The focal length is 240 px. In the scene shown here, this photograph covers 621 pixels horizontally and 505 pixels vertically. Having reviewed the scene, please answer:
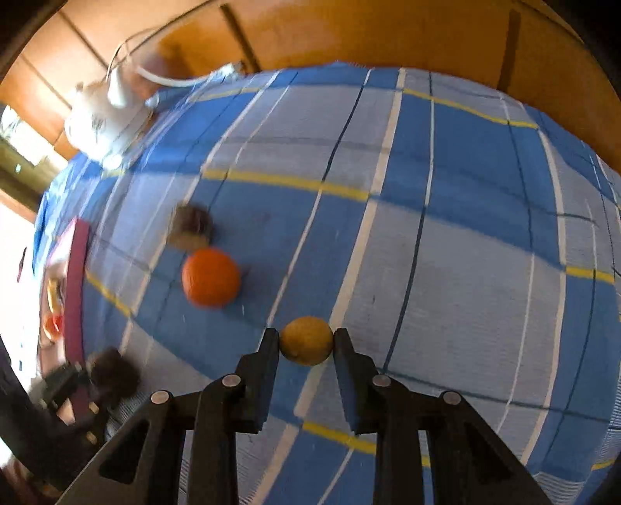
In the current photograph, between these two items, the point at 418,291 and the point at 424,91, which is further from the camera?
the point at 424,91

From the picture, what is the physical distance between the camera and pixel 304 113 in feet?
0.67

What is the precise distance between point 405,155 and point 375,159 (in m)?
0.03

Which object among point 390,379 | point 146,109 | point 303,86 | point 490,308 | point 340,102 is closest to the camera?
point 390,379

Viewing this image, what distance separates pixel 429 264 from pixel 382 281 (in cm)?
3.3

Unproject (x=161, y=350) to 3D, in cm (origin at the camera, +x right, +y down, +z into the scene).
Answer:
(-11.7, 6.4, 16.1)

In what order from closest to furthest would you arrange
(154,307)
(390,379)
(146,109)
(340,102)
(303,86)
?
(390,379) < (154,307) < (340,102) < (303,86) < (146,109)

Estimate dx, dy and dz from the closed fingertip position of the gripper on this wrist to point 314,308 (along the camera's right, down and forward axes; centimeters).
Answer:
(0.4, -1.4, 1.7)

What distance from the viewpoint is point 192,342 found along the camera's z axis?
15.8 cm

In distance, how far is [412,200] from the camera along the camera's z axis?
0.494 ft

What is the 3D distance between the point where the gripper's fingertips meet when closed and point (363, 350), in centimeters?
3.4

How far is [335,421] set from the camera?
120 mm

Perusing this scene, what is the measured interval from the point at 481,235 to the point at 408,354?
0.10 m

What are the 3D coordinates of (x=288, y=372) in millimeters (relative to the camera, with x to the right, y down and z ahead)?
(-11, 62, 137)

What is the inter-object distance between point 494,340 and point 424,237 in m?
0.08

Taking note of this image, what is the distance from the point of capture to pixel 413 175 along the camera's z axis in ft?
0.51

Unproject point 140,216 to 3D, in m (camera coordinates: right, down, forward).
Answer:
(-0.186, -0.061, 0.218)

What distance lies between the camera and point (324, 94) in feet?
0.69

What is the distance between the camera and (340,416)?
12.0 cm

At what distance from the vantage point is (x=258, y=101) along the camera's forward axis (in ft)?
0.77

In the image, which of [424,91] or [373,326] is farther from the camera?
[424,91]

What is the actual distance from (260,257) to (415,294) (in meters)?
0.11

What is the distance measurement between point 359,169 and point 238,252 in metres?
0.11

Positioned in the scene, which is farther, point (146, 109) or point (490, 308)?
point (146, 109)

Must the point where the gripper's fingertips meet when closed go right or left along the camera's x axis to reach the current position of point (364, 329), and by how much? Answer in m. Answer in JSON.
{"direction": "right", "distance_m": 0.033}

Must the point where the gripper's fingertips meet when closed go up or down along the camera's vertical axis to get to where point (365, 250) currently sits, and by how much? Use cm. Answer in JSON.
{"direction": "up", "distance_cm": 5.0}

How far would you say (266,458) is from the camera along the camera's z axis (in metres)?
0.12
